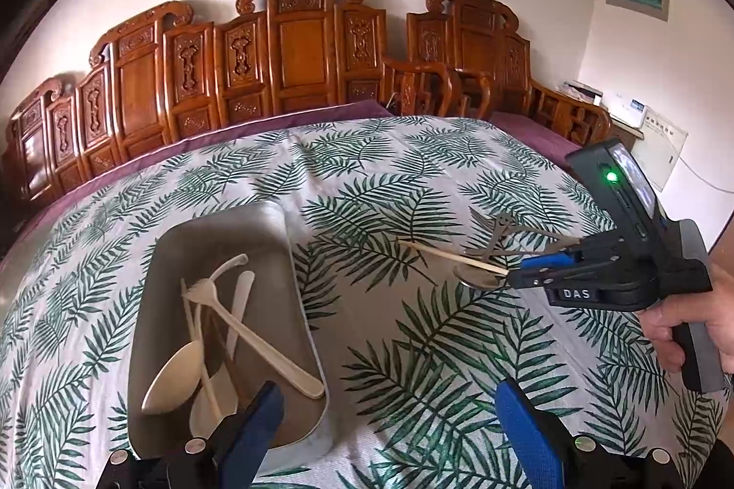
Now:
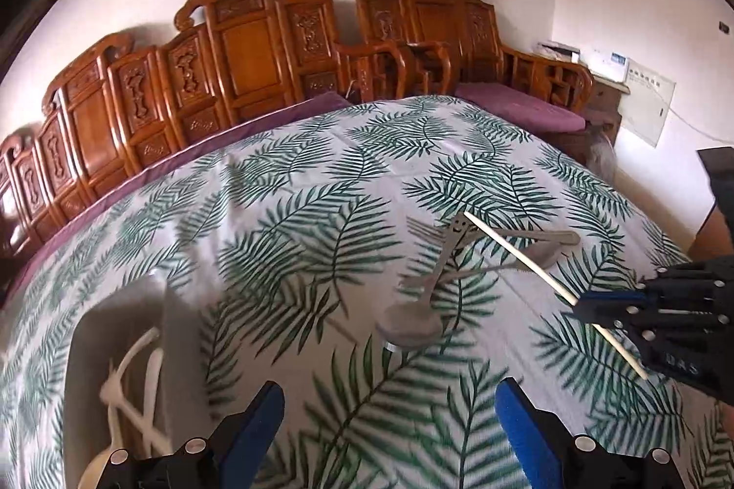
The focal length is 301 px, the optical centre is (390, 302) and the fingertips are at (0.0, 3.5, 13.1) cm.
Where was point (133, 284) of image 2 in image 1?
[230, 212]
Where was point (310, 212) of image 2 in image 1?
[385, 192]
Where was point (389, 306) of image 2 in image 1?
[457, 264]
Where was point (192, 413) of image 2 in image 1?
[298, 320]
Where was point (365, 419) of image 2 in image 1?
[446, 335]
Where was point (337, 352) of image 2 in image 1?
[421, 289]
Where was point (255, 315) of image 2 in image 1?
[347, 256]
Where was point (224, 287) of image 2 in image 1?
[314, 233]
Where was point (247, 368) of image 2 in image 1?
[344, 291]
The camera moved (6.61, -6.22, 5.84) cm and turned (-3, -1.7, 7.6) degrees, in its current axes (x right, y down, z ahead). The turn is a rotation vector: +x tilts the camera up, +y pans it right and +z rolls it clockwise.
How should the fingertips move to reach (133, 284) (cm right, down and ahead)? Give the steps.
Match in image 1: (230, 212)
Lens distortion: too large to triangulate
Depth by eye ≈ 17.3 cm
Right of the camera ≈ -20.4 cm
Down from the camera ≈ -1.5 cm
From the fingertips = (right, down, depth) - fingertips = (-20.4, -1.5, 17.3) - (0.0, 3.5, 13.1) = (-20.4, -5.0, 4.2) cm
Would the fingertips close on that exact spot? no
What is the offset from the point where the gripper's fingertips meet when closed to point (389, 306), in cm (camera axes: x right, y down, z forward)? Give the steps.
Match in image 1: (457, 264)
Lens distortion: small
Corrected for the turn = (457, 264) rotated by (3, 1.7, -7.6) degrees = (460, 238)
Disparity in x = 460 - 389 = 71 px
Pixels from centre = 460 - 390 = 70 px
Depth = (focal length * move right - pixels from centre * move ahead) / disparity = (301 * 6.61 - 70 * 5.84) / 71 = (1989.61 - 408.8) / 71 = 1580.81 / 71 = 22.3 cm
Right of the camera = (x - centre x) * depth / focal length = (389 - 390) * 22.3 / 301 = -0.1 cm
Down from the camera = (y - centre y) * depth / focal length = (306 - 302) * 22.3 / 301 = 0.3 cm
From the fingertips = (right, down, depth) - fingertips = (-0.1, 0.3, 22.3) - (0.0, 3.5, 13.1) = (-0.1, -3.2, 9.2) cm
Would the fingertips close on that exact spot? no
